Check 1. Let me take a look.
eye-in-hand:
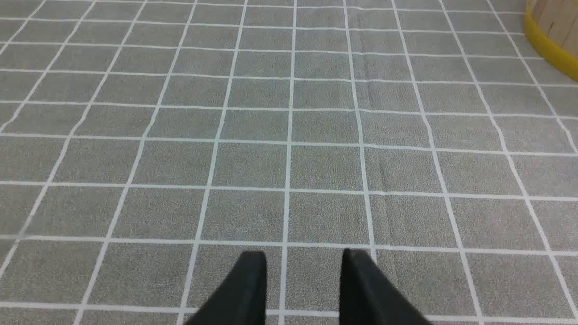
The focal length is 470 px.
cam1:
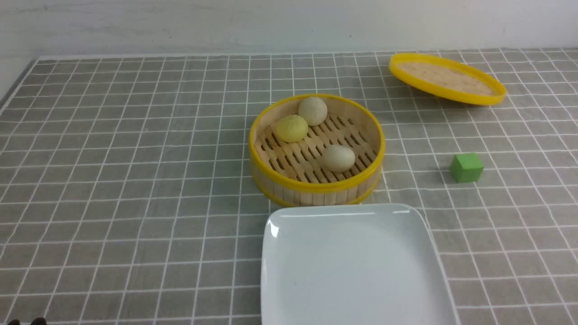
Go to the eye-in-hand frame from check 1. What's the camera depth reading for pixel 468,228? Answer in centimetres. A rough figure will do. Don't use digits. Twenty-seven centimetres.
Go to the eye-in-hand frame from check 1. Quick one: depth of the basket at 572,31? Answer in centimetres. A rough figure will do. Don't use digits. Thirty-seven centimetres.
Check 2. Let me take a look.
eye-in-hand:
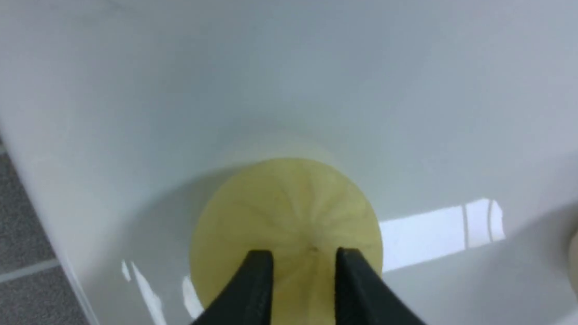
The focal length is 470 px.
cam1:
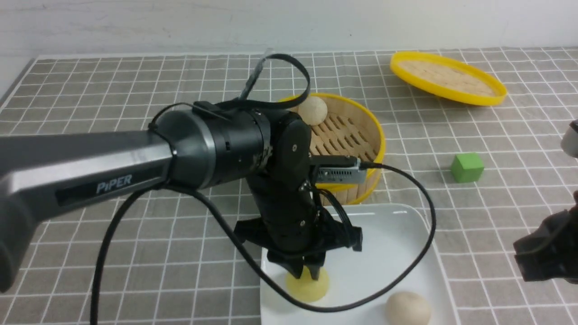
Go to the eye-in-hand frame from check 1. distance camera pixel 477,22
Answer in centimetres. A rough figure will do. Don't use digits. Forty-four centimetres.
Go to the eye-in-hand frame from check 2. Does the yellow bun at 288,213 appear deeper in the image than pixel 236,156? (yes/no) No.
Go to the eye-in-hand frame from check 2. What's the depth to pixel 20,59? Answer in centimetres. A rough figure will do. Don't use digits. Eleven centimetres.
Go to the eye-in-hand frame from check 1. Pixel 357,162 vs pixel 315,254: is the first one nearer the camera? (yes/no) No.
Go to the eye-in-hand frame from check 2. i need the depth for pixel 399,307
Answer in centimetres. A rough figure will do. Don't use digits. Nine centimetres.
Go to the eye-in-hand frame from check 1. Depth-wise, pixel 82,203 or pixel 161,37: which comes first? Pixel 82,203.
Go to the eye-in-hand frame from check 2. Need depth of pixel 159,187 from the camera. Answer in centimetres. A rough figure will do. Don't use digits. Fourteen centimetres.
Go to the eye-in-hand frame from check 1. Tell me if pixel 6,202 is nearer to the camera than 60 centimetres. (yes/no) Yes.
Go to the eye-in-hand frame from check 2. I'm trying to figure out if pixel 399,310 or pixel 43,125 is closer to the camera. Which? Pixel 399,310.
